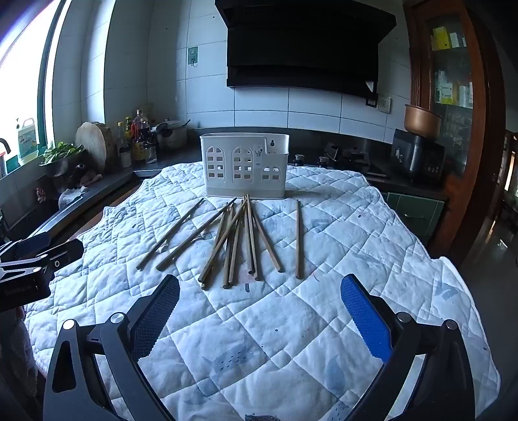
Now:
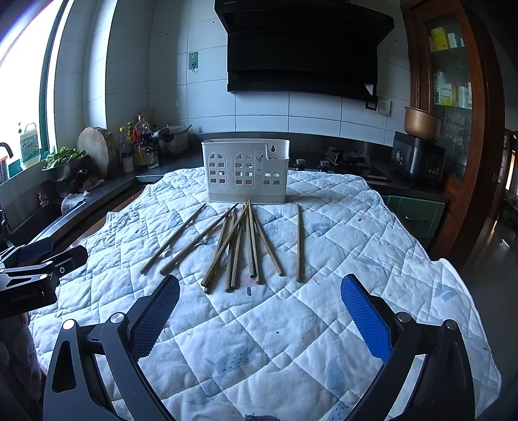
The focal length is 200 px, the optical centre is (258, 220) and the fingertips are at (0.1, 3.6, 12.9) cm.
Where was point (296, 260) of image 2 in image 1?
[295, 256]
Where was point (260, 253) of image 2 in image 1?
[259, 248]
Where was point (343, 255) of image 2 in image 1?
[343, 251]
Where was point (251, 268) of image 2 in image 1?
[249, 264]
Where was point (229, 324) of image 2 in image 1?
[226, 321]
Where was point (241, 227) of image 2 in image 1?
[239, 222]
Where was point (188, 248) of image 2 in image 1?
[185, 243]
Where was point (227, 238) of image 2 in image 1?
[225, 233]
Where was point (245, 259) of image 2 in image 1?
[243, 255]
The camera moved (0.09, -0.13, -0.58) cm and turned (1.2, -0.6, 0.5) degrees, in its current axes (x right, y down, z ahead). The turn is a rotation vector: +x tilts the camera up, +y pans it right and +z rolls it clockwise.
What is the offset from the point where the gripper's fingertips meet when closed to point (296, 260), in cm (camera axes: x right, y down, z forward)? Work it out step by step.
Same point in image 1: (295, 256)
Lens distortion: small
Corrected for the turn = (295, 256) rotated by (-1.2, 0.6, -0.5) degrees = (298, 260)
Shift in x = 298 - 296 = 2 px, too small to triangulate
Depth ≈ 29.1 cm
Right of the camera ≈ 5.7 cm
Down from the camera ≈ 5.9 cm
Offset = (right, down, depth) - fingertips = (5.7, 5.9, 29.1) - (0.1, 3.6, 12.9) = (5.6, 2.3, 16.2) cm
If I closed now, would that point be between the fingertips? no
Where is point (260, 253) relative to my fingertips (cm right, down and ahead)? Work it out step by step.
Same point in image 1: (259, 248)
Lens distortion: small
Corrected for the turn = (259, 248) rotated by (-1.2, 0.6, -0.5) degrees = (261, 252)
Shift in x = 261 - 260 = 1 px, too small to triangulate
Depth ≈ 30.5 cm
Right of the camera = (x - centre x) × depth / focal length = (260 - 258) × 30.5 / 200 = 0.3 cm
Down from the camera = (y - centre y) × depth / focal length = (253 - 220) × 30.5 / 200 = 5.0 cm
Offset = (right, down, depth) - fingertips = (0.3, 5.0, 30.5) - (0.1, 3.6, 12.9) = (0.2, 1.4, 17.6) cm
If I closed now, would that point be between the fingertips? no
